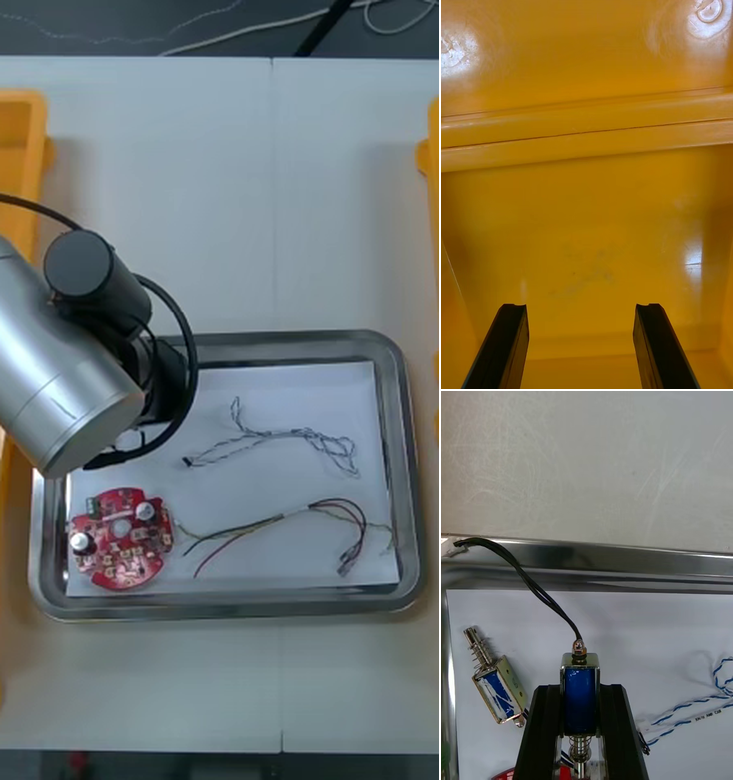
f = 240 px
The spot at pixel (595, 480) has a depth from the camera of 12.6 cm.
The spot at pixel (694, 680) has a depth from the camera of 15.6 cm.
Seen from the camera, of the spot at pixel (628, 633) and the spot at pixel (577, 731) the further one is the spot at pixel (628, 633).
The scene depth at the spot at pixel (662, 538) is 13.6 cm.
Taking depth into account, the spot at pixel (662, 538) and the spot at pixel (694, 680) are 9.6 cm apart.
